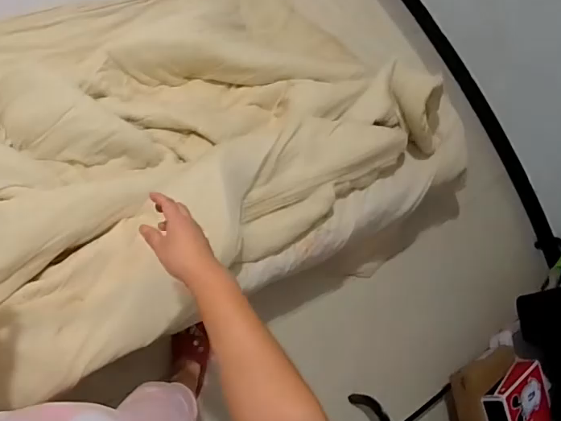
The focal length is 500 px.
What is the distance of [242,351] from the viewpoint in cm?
50.7

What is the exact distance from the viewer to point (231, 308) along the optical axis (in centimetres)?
54.2

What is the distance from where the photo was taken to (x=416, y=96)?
3.933 ft

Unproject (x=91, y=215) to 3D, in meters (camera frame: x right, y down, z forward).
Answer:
(-0.383, 0.013, 0.954)

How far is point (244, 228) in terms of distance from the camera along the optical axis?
106.8 cm

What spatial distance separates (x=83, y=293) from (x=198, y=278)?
1.453ft

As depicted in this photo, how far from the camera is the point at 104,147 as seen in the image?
102.7cm

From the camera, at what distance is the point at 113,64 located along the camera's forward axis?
1.07 metres

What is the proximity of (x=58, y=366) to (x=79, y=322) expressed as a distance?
9.8 centimetres

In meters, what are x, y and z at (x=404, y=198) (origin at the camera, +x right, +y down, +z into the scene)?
(0.356, -0.030, 1.382)

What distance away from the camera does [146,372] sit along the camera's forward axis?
150.3cm

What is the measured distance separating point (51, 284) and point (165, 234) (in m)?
0.42

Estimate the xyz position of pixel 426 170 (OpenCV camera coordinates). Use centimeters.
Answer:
(43.6, -10.8, 140.7)

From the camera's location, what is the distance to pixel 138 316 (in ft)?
3.04

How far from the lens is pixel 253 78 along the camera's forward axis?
1218 millimetres

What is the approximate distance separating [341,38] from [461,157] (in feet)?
1.75
